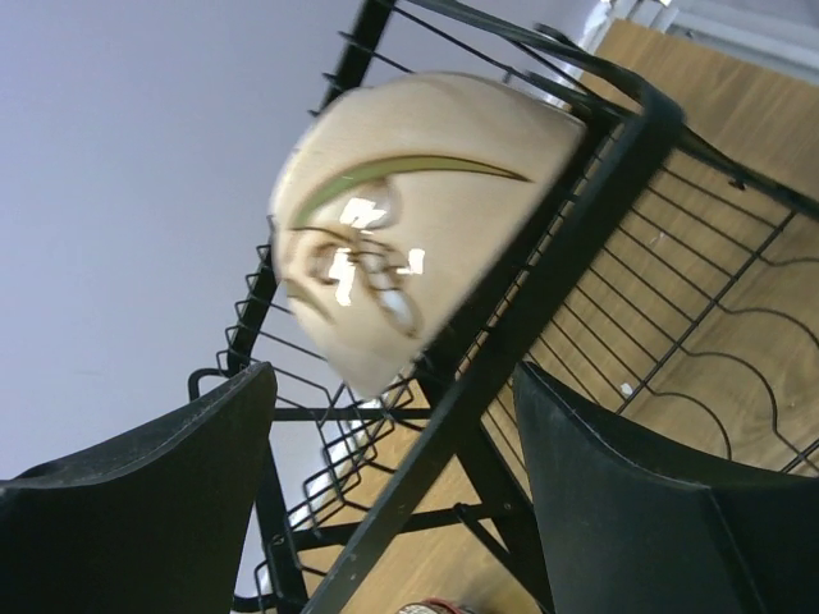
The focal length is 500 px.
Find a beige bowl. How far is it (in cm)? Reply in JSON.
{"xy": [419, 173], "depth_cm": 12.4}
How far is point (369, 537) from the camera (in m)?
0.191
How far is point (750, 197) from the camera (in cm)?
31.0
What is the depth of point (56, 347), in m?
0.455
